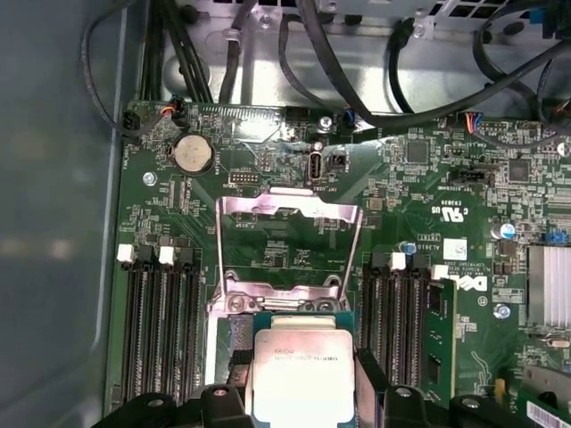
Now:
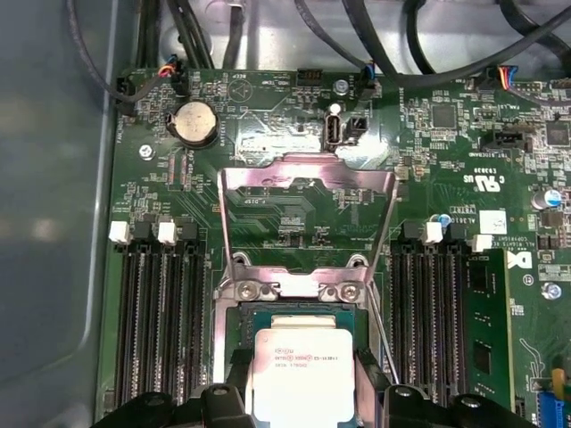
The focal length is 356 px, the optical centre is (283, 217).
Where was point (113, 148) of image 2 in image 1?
[120, 174]
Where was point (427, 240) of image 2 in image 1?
[392, 267]
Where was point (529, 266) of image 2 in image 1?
[484, 288]
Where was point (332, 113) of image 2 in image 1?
[315, 151]
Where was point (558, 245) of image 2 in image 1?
[511, 271]
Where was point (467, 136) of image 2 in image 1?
[437, 171]
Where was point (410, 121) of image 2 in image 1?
[387, 156]
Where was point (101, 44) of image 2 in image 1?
[109, 82]
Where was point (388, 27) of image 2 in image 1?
[373, 62]
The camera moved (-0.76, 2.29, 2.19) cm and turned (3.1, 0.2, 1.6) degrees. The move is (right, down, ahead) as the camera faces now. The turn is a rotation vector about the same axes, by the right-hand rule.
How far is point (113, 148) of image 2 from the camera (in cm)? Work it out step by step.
Match in image 1: (120, 174)
Lens distortion: small
With the camera's turn undone = (120, 174) rotated by (-3.1, -0.2, -1.6) degrees = (118, 198)
Disparity in y = 198 − 148 = 50 px
Pixels from centre = 198 − 217 = -19 px
Depth = (focal length × move down − pixels from centre × move ahead) ÷ disparity = (356 × 2.29 − (-19) × 2.19) ÷ 50 = (815.24 − (-41.61)) ÷ 50 = 856.85 ÷ 50 = 17.1 cm
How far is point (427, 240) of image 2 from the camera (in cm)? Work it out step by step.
Match in image 1: (392, 267)
Lens distortion: small
With the camera's turn undone = (392, 267) rotated by (-3.1, -0.2, -1.6) degrees = (393, 284)
Disparity in y = 284 − 240 = 44 px
Pixels from centre = 284 − 217 = 67 px
Depth = (focal length × move down − pixels from centre × move ahead) ÷ disparity = (356 × 2.29 − 67 × 2.19) ÷ 44 = (815.24 − 146.73) ÷ 44 = 668.51 ÷ 44 = 15.2 cm
